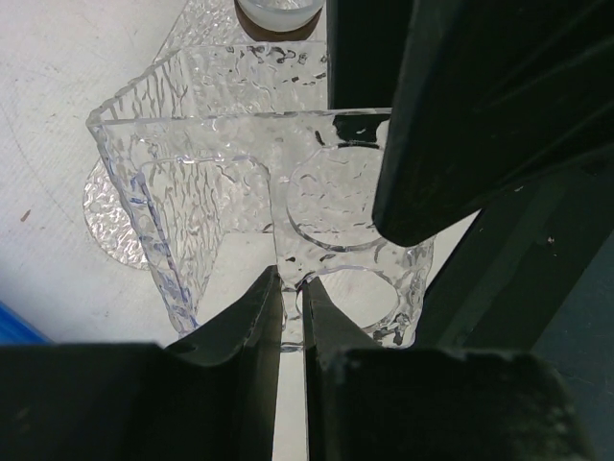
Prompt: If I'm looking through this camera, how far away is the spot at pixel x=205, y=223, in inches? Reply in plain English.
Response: The estimated depth of the spot at pixel x=205, y=223 from the camera is 7.2in.

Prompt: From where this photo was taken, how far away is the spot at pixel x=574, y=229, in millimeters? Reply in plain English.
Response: The estimated depth of the spot at pixel x=574, y=229 from the camera is 393mm.

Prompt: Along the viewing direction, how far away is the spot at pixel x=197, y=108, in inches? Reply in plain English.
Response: From the lens, the spot at pixel x=197, y=108 is about 7.1in away.

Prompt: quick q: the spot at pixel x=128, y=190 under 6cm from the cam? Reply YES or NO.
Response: NO

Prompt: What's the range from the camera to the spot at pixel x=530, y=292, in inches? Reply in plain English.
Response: The range from the camera to the spot at pixel x=530, y=292 is 15.4in.

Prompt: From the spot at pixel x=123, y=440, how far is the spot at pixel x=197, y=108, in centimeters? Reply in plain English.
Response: distance from the spot at pixel x=123, y=440 to the spot at pixel x=197, y=108 is roughly 17.1cm

